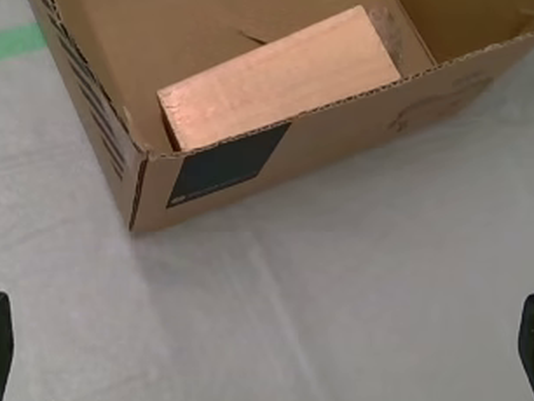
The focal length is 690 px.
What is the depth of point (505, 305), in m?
0.38
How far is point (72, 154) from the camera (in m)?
0.37
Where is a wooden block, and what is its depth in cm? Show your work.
Pixel: (335, 60)
Endpoints: (169, 129), (382, 41)
Size in the image = sqrt((382 - 169)**2 + (129 - 41)**2) = 230 px
Actual size ~ 12.2 cm
Distance from the camera = focal length * actual size / size in the image = 690 * 12.2 / 230 = 36.6 cm
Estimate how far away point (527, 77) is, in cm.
43.4
